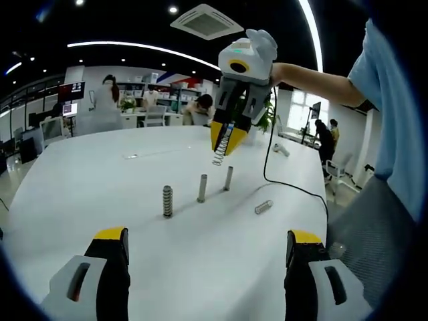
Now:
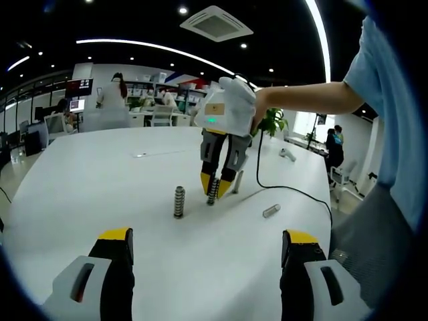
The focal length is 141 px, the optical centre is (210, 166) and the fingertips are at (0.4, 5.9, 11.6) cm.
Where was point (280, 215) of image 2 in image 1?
[273, 211]
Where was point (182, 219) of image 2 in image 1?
[172, 218]
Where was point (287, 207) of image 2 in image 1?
[281, 203]
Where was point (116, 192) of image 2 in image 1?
[108, 194]
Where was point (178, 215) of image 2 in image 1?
[167, 215]
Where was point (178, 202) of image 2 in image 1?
[167, 202]
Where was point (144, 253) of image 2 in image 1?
[139, 253]
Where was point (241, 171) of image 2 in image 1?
[230, 167]
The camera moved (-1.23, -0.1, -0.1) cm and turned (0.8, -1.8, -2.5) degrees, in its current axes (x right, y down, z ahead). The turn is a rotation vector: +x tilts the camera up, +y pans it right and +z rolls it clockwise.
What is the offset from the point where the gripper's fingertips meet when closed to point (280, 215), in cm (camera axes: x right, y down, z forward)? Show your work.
Same point in image 1: (273, 211)
Lens distortion: too large to triangulate
Depth by eye ≈ 26.9 cm
Right of the camera ≈ 15.2 cm
Down from the camera ≈ 10.7 cm
Offset = (right, down, depth) - fingertips = (15.2, 10.7, 26.9) - (0.4, 5.9, 11.6) = (14.8, 4.8, 15.3) cm
Between the fingers? no
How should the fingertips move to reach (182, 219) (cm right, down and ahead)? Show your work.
Same point in image 1: (172, 218)
Lens distortion: small
Corrected for the turn = (172, 218) rotated by (-0.8, 1.8, 2.5) degrees = (174, 218)
Disparity in x = 174 - 182 = -8 px, too small to triangulate
Depth by eye ≈ 22.3 cm
Right of the camera ≈ -4.7 cm
Down from the camera ≈ 9.0 cm
Offset = (right, down, depth) - fingertips = (-4.7, 9.0, 22.3) - (0.4, 5.9, 11.6) = (-5.1, 3.1, 10.7) cm
Between the fingers? no
